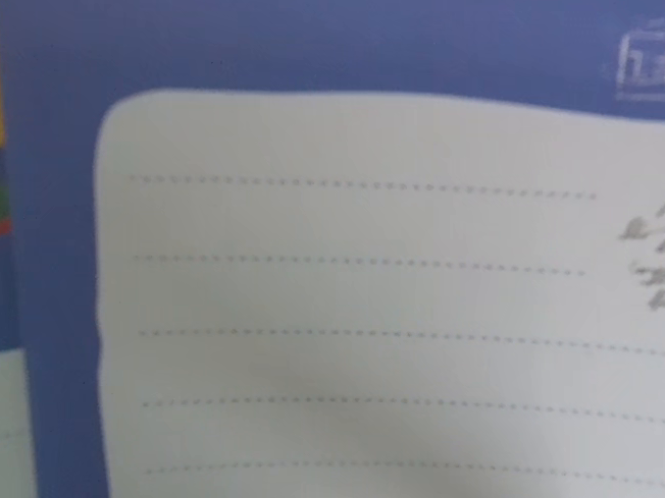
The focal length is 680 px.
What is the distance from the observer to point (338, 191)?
87 mm

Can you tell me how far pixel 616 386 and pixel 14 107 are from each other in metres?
0.085

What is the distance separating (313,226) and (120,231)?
0.078 ft

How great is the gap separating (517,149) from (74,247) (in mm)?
56

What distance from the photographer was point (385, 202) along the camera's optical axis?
0.288ft

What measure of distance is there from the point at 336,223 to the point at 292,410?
0.083 ft

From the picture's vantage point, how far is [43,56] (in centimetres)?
8.0

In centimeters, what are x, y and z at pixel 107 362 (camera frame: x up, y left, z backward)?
(-1.4, 2.9, -8.8)

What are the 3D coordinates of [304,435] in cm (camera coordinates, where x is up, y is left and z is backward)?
(-2.5, 0.4, -9.4)

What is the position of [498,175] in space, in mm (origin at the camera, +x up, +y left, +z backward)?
(8, -21, -88)

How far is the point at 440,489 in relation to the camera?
0.099 m

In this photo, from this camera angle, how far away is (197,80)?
0.083 meters

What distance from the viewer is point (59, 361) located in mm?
87

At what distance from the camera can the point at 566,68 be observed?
0.086 m

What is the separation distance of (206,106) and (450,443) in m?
0.054

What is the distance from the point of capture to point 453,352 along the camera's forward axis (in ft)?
0.305

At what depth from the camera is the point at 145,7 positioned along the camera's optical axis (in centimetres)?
8.1

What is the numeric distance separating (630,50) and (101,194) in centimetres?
6.6
